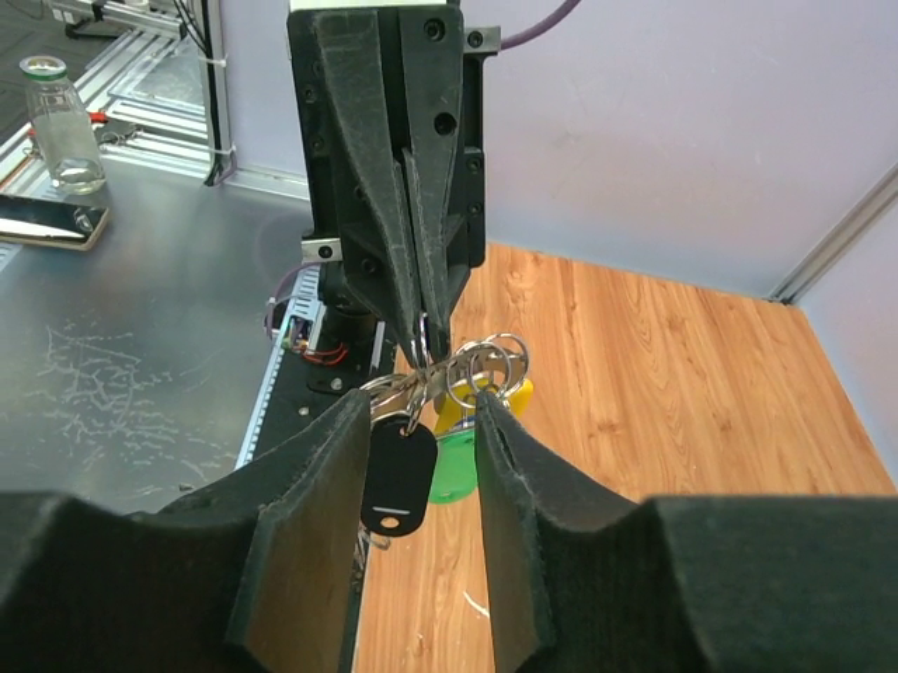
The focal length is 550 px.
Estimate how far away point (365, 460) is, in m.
0.136
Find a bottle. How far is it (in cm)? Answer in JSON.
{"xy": [61, 126], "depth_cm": 70.7}
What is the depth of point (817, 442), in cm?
76.7
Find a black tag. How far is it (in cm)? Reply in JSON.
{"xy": [397, 477], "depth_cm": 17.0}
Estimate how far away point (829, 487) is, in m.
0.719
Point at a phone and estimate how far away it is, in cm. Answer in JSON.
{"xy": [49, 220], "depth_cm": 70.4}
